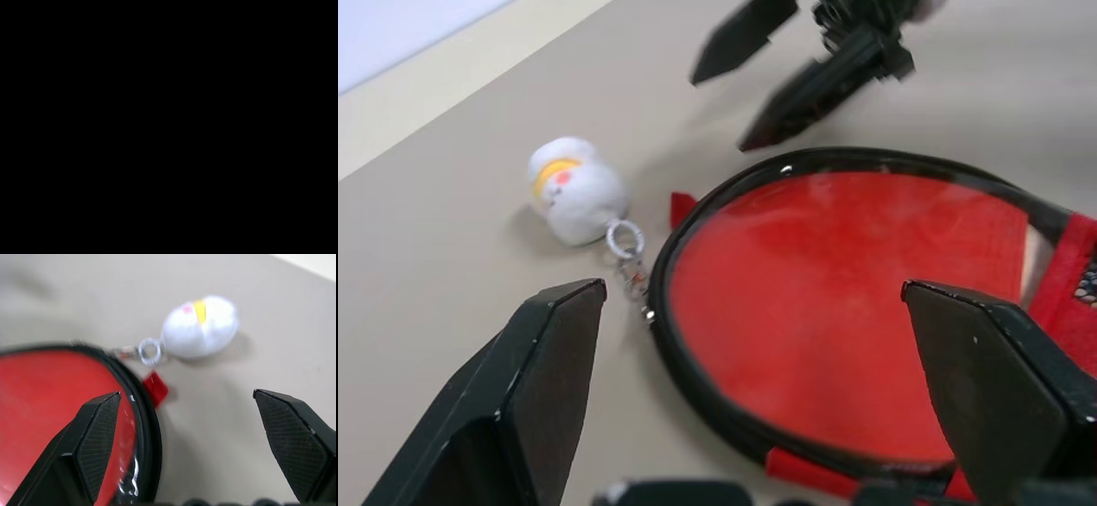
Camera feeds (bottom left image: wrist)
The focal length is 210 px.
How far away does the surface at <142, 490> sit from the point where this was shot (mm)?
I'd say 120 millimeters.
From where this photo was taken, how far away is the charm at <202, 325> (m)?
It's 0.161 meters away.
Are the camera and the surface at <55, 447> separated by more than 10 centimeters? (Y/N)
N
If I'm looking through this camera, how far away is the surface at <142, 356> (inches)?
The camera is 7.2 inches from the surface at <142, 356>.
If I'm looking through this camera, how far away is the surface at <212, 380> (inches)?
Close to 6.7 inches.
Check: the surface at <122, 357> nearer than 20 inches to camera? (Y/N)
Y
